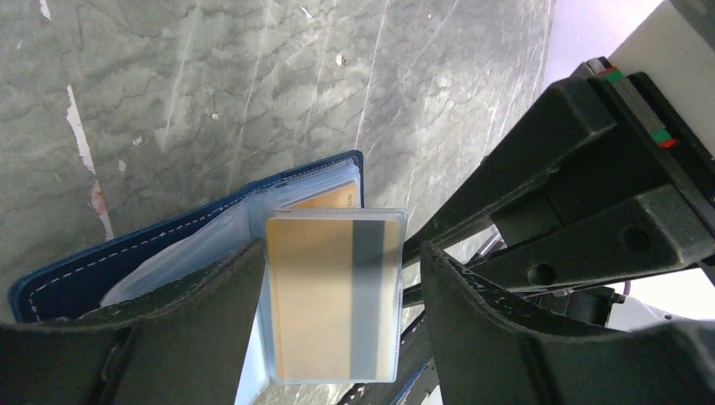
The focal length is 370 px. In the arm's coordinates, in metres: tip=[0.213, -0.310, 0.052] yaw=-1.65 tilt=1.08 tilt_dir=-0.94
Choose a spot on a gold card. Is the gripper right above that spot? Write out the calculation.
Gold card: at (325, 295)
Where the gripper would land: (341, 247)
Offset right in the image ≈ -0.001 m
Offset up in the image ≈ -0.024 m
Image right, in the arm's axes = (cos(yaw), sin(yaw)) = (cos(-1.65), sin(-1.65)) = (-0.079, -0.997)
Image up, in the arm's axes = (-sin(yaw), cos(yaw)) = (0.997, -0.079)
Move = offset right × image right + offset up × image up = -0.001 × (-0.079, -0.997) + (-0.024) × (0.997, -0.079) = (-0.024, 0.003) m
New position = tip + move = (0.213, -0.310) + (-0.024, 0.003) = (0.189, -0.307) m
Length of the move = √((-0.024)² + 0.003²) = 0.024 m
Lined up (within 0.02 m)? 0.024 ≥ 0.02, so no
